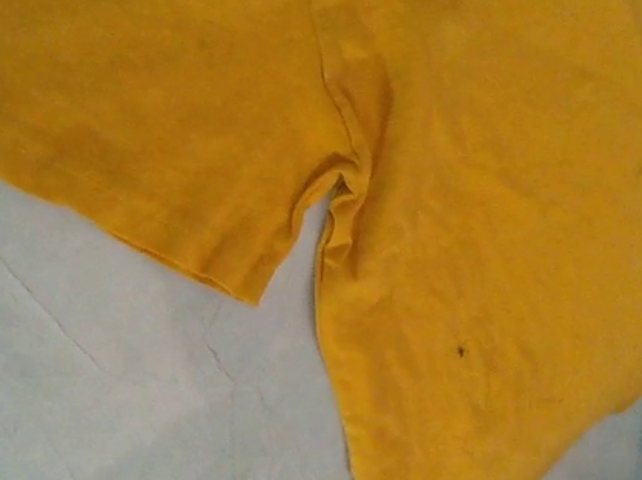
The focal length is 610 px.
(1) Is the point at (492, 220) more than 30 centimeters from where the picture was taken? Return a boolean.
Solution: true
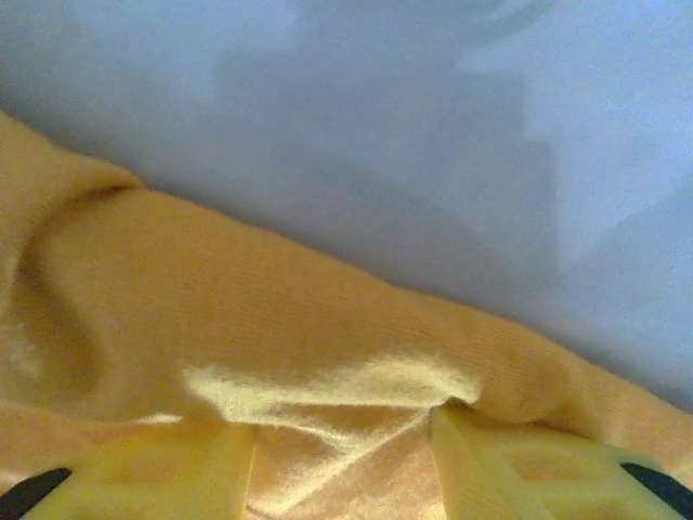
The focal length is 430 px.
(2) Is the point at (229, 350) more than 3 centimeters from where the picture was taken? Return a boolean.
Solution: true
